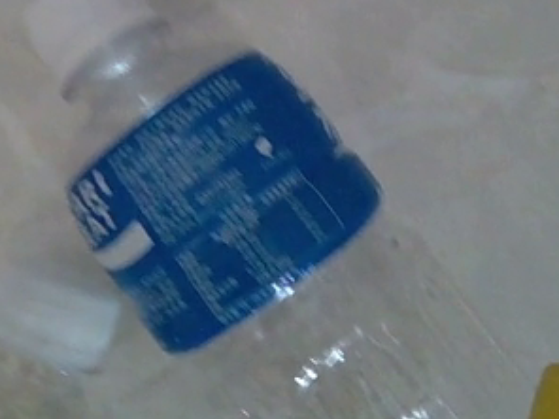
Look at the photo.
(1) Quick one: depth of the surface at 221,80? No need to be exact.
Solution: roughly 0.16m
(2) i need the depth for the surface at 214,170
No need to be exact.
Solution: roughly 0.15m
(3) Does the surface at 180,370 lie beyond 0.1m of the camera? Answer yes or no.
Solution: yes
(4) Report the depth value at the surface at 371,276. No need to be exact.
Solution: roughly 0.22m
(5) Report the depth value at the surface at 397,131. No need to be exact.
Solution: roughly 0.22m
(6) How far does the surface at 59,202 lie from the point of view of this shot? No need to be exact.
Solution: roughly 0.21m
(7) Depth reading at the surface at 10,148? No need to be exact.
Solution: roughly 0.21m
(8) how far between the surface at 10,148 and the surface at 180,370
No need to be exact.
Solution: roughly 0.08m
